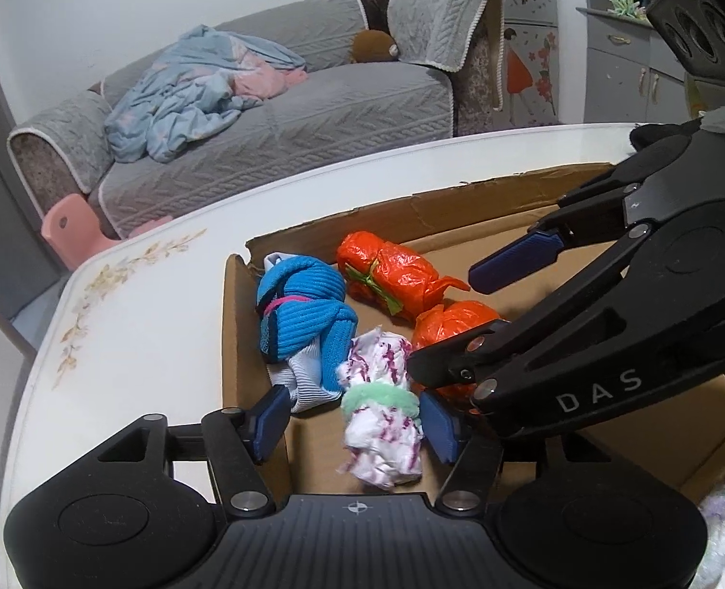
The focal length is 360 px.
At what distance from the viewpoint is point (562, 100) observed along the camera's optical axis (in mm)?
1343

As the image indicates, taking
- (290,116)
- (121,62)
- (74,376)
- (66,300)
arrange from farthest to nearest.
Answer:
(121,62), (290,116), (66,300), (74,376)

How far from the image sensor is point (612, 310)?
0.215 feet

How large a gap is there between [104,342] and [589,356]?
1.113 feet

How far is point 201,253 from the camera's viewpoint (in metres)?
0.32

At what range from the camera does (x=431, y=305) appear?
197 mm

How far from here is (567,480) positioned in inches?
2.28

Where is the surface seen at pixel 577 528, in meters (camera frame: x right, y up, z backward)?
(0.038, -0.039, -0.044)

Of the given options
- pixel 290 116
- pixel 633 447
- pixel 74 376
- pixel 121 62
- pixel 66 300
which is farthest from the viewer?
pixel 121 62

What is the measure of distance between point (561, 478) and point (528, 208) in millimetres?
247

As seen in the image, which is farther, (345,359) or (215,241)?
(215,241)

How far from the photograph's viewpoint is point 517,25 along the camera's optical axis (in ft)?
3.47

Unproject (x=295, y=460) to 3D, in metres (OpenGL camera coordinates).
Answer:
(-0.033, -0.082, -0.163)

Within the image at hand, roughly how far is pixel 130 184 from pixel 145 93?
0.40 metres

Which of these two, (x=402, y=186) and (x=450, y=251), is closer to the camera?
(x=450, y=251)

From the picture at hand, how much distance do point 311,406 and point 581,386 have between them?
5.47 inches

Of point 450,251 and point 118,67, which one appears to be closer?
point 450,251

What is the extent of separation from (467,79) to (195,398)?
1202 millimetres

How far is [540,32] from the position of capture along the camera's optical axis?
3.594 ft

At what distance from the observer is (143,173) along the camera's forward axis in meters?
0.88

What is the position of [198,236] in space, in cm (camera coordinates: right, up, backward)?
(-16.9, 6.2, -34.4)

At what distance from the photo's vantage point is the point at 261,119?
37.37 inches

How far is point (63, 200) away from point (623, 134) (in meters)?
1.26
